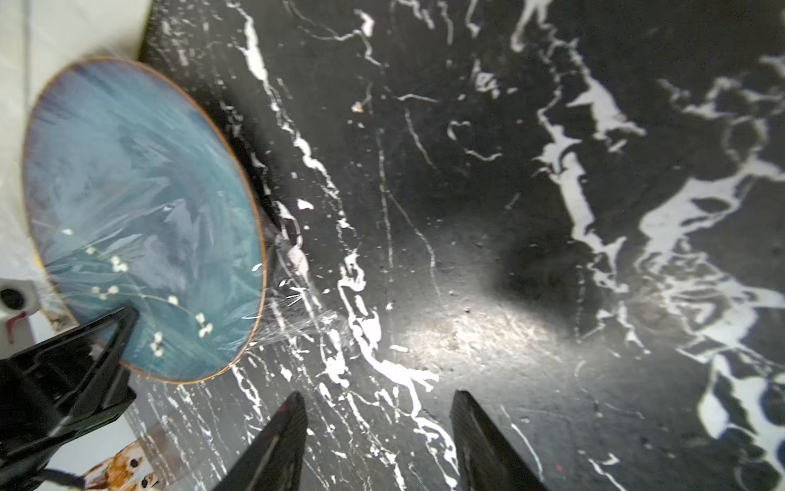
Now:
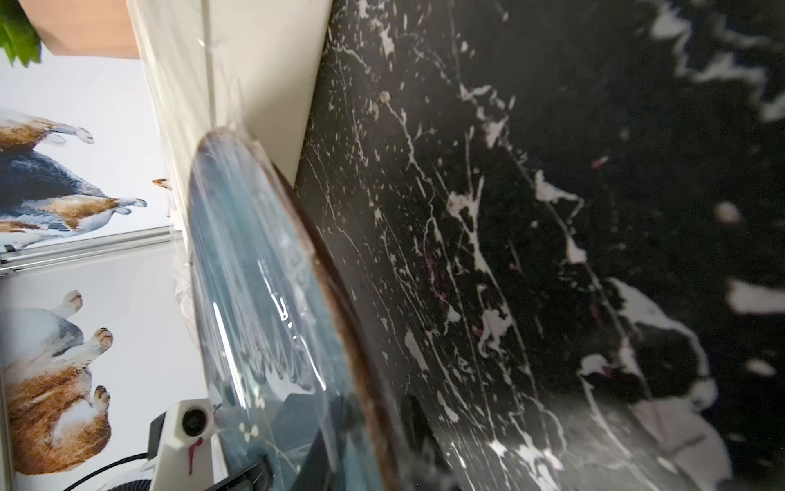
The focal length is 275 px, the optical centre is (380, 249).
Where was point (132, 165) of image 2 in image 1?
out of view
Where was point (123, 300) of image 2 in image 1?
out of view
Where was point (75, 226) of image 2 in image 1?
out of view
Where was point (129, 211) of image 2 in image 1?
out of view
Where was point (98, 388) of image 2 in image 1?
out of view
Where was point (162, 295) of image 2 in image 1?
out of view
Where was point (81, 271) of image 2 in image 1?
out of view
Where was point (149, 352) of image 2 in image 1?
out of view
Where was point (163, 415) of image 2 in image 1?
out of view
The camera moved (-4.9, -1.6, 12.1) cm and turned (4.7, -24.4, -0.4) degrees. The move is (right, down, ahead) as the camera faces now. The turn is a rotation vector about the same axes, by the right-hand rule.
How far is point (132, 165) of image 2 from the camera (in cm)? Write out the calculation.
Same point in image 1: out of view, so can't triangulate
Depth ≈ 53.2 cm
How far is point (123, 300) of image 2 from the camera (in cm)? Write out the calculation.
Same point in image 1: out of view, so can't triangulate
Depth ≈ 62.6 cm
